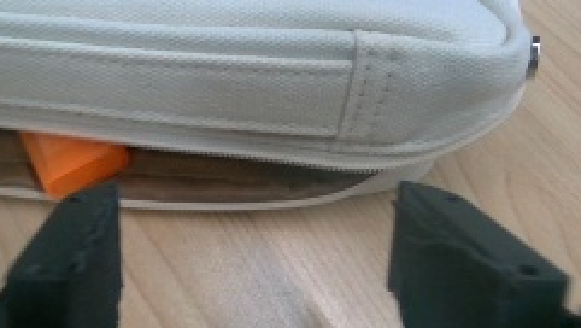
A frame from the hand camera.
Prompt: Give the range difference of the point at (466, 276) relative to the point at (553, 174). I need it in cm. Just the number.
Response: -9.3

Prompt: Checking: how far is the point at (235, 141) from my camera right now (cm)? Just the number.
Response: 12.9

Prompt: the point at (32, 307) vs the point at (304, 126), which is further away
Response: point at (304, 126)

